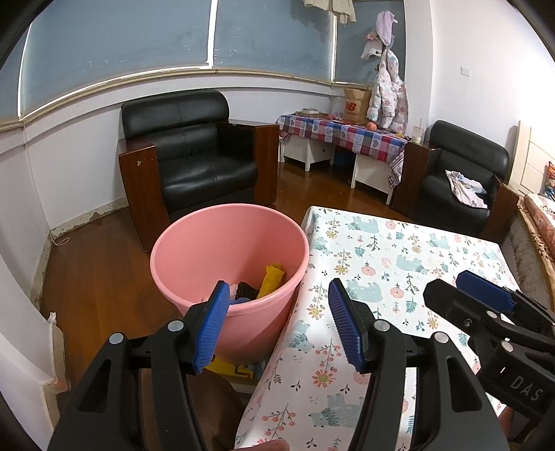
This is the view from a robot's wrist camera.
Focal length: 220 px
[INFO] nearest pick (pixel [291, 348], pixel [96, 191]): pixel [291, 348]
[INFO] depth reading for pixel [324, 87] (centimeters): 215.0
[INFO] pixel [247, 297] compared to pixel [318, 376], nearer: pixel [318, 376]
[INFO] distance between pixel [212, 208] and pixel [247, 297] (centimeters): 18.4
